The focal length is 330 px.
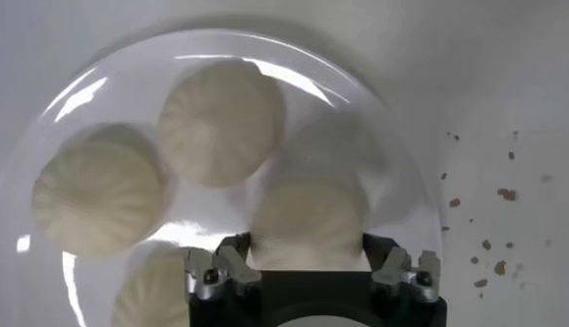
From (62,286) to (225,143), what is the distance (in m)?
0.165

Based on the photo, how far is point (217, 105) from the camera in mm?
209

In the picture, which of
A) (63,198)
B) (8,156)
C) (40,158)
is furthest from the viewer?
(8,156)

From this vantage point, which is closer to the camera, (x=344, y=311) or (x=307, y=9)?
(x=344, y=311)

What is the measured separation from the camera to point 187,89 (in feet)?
0.693

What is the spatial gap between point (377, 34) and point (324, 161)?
0.345 ft

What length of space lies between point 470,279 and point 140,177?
0.250m

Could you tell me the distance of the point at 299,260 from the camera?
222 mm

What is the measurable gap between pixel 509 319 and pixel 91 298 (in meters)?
0.312

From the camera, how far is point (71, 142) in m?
0.233

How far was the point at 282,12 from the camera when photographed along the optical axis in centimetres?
25.0

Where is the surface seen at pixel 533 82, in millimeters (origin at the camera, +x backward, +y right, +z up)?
(-240, 188, 61)

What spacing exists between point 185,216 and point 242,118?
0.090 m

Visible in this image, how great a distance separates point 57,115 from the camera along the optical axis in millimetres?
228

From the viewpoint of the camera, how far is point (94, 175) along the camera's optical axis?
0.670ft

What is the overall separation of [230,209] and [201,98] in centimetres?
8.4

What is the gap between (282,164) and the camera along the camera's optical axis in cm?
24.1

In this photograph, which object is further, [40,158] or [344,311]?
[40,158]

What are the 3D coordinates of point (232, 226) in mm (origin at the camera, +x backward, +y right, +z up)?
(-243, -39, -47)

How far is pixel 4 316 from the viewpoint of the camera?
0.226 m

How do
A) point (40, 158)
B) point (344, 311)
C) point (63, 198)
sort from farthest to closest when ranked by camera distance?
point (40, 158), point (63, 198), point (344, 311)

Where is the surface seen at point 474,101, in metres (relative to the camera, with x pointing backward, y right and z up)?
(-0.242, 0.143, 0.047)

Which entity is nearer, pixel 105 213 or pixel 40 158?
pixel 105 213
